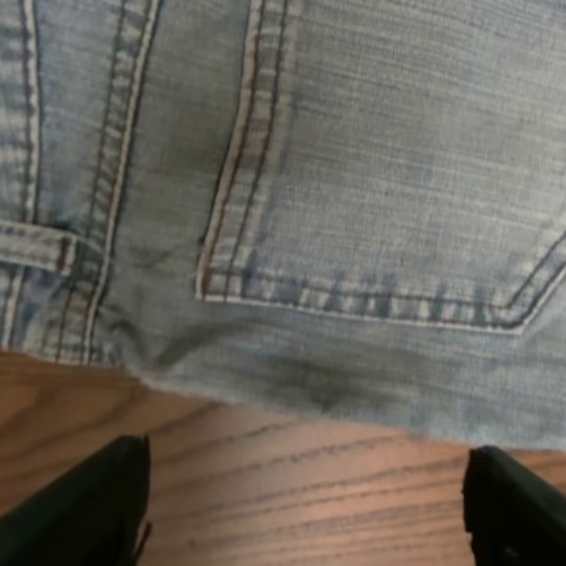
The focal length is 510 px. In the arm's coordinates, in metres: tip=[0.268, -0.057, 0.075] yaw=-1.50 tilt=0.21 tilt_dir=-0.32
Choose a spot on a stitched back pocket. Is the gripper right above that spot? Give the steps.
Stitched back pocket: at (426, 172)
Going straight down, the gripper lands at: (290, 327)
Error right in the image ≈ 0.046 m
Error up in the image ≈ 0.050 m
Image right, in the arm's axes = (cos(yaw), sin(yaw)) = (cos(-1.50), sin(-1.50)) = (0.071, -0.997)
Image up, in the arm's axes = (-sin(yaw), cos(yaw)) = (0.997, 0.071)
Move = error right × image right + error up × image up = 0.046 × (0.071, -0.997) + 0.050 × (0.997, 0.071) = (0.053, -0.042) m
New position = tip + move = (0.268, -0.057) + (0.053, -0.042) = (0.321, -0.099) m
Length of the move = √(0.053² + (-0.042)²) = 0.068 m
Lined up (within 0.02 m)? 0.068 ≥ 0.02, so no
